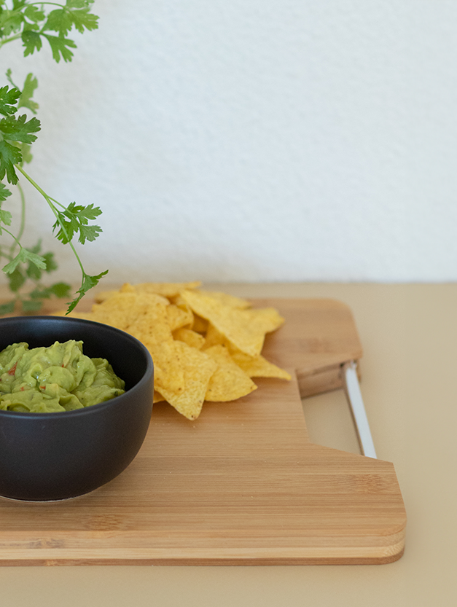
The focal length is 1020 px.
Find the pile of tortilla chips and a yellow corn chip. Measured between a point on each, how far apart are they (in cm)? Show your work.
Pile of tortilla chips: pixel (193, 339), depth ≈ 79.8 cm
Yellow corn chip: pixel (236, 321), depth ≈ 82.6 cm
Difference across the image ≈ 3.6 cm
Depth difference = 82.6 − 79.8 = 2.8 cm
Straight-line distance = √(difference across the image² + depth difference²) = √(3.6² + 2.8²) = 4.6 cm
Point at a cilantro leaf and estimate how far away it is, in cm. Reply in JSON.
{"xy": [77, 223], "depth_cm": 65.3}
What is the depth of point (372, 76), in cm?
95.4
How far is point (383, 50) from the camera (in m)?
0.947
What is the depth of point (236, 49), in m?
0.940
